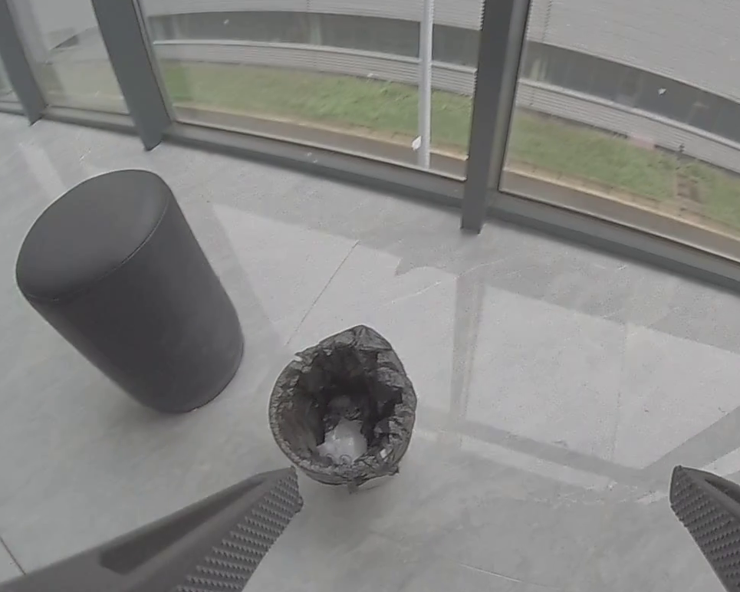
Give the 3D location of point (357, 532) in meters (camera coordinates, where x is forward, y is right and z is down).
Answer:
(0.720, -0.042, 0.455)

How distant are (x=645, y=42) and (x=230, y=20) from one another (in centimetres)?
125.4

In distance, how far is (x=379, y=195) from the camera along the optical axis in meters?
1.321

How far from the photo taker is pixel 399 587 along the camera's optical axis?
647 mm

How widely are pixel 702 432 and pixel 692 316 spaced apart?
1.181ft

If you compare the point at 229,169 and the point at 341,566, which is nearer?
the point at 341,566

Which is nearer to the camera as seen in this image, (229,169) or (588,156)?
(588,156)

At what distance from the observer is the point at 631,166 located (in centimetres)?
89.3

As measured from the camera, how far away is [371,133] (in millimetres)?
1270

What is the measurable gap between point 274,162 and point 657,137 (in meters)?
1.290

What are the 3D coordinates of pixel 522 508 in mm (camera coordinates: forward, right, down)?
(691, 281, 427)

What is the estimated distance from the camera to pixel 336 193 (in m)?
1.344

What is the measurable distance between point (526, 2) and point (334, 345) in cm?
83.5

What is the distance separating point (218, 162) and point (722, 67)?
169.6 centimetres

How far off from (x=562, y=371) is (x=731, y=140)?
748mm

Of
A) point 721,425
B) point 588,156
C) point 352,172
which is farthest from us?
point 352,172

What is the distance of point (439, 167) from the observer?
4.077 feet

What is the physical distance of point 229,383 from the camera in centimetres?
95.7

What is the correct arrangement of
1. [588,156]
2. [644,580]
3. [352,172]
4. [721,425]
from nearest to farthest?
[644,580] < [721,425] < [588,156] < [352,172]

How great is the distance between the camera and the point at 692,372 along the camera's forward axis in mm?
781

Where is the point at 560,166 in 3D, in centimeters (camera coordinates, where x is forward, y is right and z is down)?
(101.2, 53.3, -37.8)

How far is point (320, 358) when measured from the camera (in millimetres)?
702
